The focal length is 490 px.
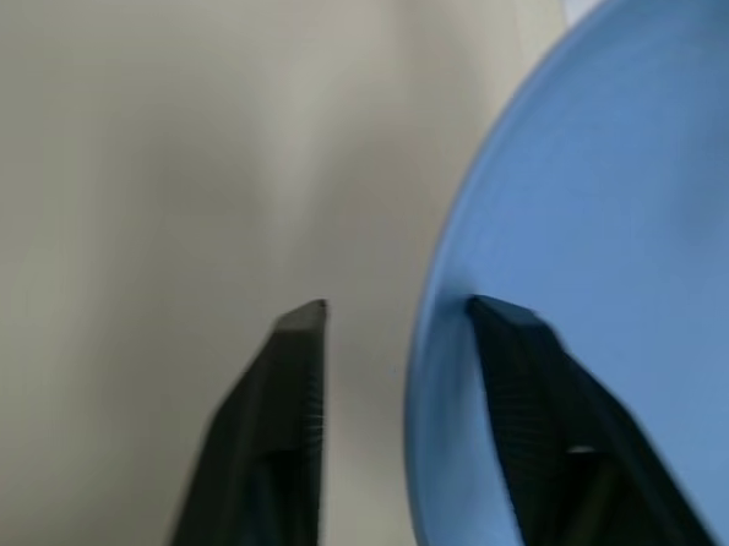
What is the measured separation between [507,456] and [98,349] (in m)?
0.097

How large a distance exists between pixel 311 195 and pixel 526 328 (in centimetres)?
11.8

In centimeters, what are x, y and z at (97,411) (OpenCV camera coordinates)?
(-6.4, 3.3, 11.2)

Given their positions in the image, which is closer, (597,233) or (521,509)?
(521,509)

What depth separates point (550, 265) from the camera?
0.357 feet

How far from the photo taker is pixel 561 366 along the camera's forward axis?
0.241ft

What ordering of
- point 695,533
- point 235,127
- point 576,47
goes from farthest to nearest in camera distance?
point 235,127 → point 576,47 → point 695,533

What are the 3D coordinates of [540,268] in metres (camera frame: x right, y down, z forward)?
(0.039, -0.001, 0.108)

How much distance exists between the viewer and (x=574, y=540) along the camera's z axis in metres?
0.069

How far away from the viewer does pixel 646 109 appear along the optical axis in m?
0.106

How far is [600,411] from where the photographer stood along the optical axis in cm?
6.9

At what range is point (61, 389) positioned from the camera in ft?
0.359

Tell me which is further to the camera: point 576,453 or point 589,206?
point 589,206

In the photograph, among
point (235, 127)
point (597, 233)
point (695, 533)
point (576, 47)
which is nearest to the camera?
point (695, 533)

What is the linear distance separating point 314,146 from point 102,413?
4.67 inches

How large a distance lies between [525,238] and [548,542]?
57 mm

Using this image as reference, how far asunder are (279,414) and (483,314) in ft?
0.132

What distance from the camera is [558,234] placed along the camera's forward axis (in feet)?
0.353

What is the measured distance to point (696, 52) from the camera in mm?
104

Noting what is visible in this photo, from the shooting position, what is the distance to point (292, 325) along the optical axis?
8.1 cm

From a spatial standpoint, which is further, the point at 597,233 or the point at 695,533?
the point at 597,233

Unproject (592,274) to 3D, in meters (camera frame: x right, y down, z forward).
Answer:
(0.054, 0.000, 0.115)

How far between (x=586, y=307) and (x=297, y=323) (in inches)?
2.87
